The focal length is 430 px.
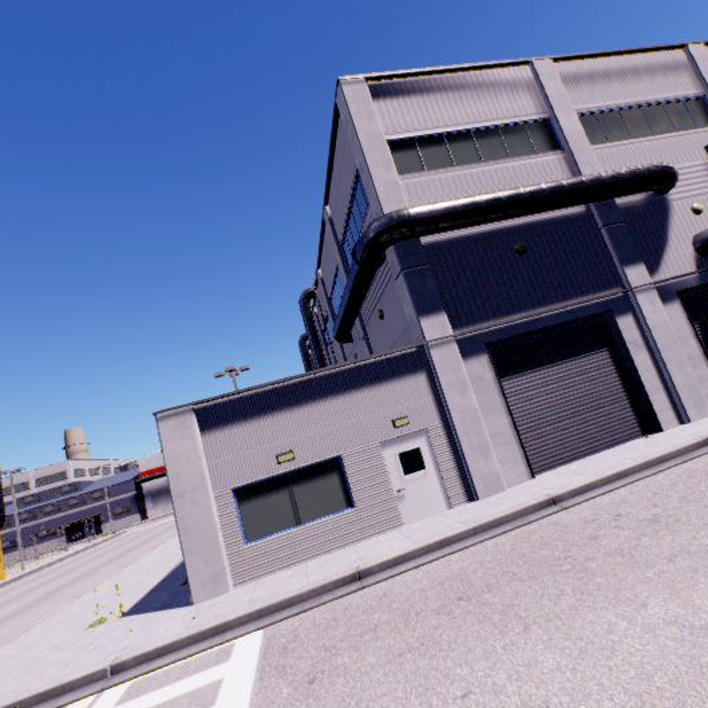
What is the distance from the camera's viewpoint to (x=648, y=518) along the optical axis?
25.7 ft

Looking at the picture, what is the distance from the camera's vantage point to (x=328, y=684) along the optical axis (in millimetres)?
5817

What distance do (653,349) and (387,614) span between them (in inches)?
514

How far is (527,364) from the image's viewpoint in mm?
14113

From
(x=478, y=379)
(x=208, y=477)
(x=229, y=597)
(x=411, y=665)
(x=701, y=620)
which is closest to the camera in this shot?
(x=701, y=620)

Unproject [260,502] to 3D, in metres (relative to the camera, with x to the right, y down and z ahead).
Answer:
(-2.55, 4.08, 11.97)

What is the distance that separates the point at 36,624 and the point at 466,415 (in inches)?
615

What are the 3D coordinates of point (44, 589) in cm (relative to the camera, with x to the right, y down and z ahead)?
(-1778, 1358, 2580)

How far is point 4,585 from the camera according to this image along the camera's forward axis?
36.2 metres

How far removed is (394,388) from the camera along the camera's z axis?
42.8ft

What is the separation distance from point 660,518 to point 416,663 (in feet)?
17.4

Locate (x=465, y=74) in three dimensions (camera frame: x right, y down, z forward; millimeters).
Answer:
(4335, -10863, 16283)

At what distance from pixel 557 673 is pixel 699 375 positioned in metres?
14.4

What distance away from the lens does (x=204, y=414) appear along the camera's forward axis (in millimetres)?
12196

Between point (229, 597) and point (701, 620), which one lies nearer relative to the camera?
point (701, 620)

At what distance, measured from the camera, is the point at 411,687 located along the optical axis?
5.15 m

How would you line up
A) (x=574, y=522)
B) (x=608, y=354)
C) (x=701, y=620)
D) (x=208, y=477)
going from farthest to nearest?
1. (x=608, y=354)
2. (x=208, y=477)
3. (x=574, y=522)
4. (x=701, y=620)

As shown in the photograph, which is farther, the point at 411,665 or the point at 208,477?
the point at 208,477

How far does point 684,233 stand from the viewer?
52.2 feet

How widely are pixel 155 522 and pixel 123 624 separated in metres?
59.6

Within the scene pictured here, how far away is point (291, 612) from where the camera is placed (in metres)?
8.80

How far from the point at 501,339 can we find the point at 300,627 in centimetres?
990

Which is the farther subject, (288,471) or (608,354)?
(608,354)
